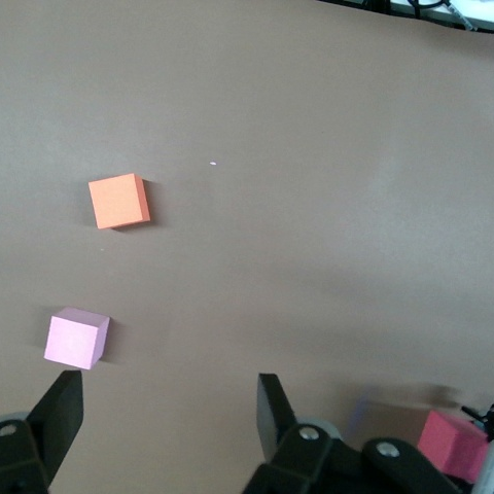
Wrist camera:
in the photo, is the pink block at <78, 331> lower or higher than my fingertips Higher
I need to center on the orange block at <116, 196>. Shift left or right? Left
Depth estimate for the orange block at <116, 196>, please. Roughly 0.502 m
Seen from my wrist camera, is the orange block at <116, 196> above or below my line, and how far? Up: 0.102 m
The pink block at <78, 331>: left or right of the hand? Left
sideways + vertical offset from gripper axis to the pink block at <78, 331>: Left: 0.142 m, down: 0.074 m
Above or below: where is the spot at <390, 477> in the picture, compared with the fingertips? Below
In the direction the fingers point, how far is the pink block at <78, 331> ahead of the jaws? Roughly 0.352 m
